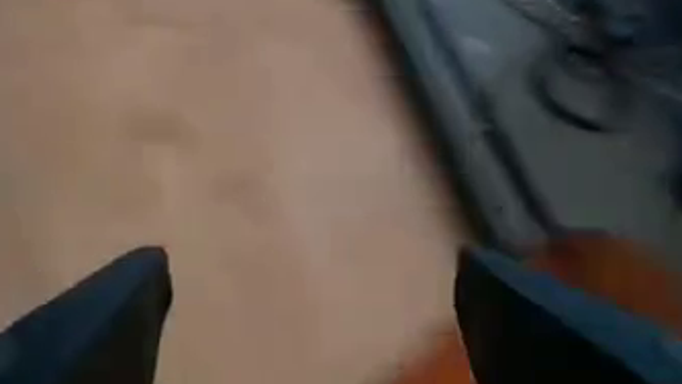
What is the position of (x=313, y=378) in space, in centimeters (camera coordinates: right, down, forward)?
(-1.6, 10.1, 36.6)

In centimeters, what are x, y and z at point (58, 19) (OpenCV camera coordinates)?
(-18.8, -11.5, 41.2)

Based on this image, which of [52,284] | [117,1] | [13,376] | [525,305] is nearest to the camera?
[13,376]

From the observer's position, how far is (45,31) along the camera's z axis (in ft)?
1.319

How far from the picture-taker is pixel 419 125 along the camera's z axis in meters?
0.530

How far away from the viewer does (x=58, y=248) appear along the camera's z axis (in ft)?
1.088

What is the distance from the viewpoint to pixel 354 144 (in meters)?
0.483

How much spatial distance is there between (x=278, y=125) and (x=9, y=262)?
0.206 meters

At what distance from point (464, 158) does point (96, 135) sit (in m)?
0.273

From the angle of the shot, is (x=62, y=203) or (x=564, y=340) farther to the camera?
(x=62, y=203)

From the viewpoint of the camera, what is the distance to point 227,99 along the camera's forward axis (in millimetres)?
448

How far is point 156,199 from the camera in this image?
37.7cm

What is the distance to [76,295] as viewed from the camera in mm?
78

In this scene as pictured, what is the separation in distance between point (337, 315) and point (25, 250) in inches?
7.08

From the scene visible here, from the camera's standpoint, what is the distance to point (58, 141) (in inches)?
14.34

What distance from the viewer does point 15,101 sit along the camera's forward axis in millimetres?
364

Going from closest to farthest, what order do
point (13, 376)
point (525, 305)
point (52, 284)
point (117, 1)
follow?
point (13, 376)
point (525, 305)
point (52, 284)
point (117, 1)

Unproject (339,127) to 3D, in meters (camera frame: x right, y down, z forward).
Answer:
(-0.002, -0.047, 0.485)

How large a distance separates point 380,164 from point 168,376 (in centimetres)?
22.3

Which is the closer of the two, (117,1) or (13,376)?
(13,376)

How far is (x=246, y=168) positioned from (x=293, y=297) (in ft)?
0.295

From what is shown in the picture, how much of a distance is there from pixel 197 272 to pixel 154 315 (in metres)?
0.279

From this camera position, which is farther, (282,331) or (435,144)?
(435,144)
